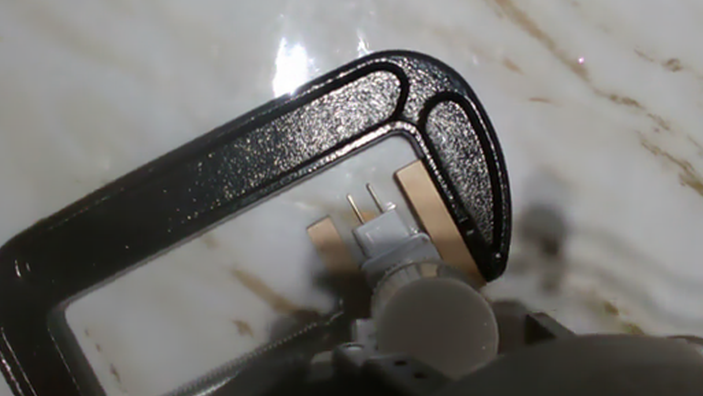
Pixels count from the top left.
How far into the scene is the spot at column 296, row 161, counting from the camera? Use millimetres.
approx. 336 mm

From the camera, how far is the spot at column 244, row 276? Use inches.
approx. 13.7 in

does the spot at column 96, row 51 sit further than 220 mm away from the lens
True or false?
true

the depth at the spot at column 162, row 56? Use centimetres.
approx. 34.1 cm

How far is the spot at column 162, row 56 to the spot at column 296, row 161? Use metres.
approx. 0.095 m

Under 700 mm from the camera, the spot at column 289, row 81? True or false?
true

